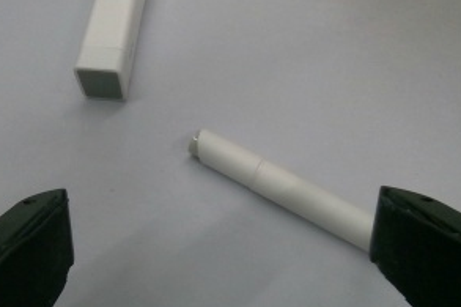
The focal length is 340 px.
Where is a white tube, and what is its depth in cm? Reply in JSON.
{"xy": [269, 180], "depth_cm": 12.9}
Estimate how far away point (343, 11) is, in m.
0.185
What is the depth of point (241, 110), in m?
0.154
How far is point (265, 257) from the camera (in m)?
0.125
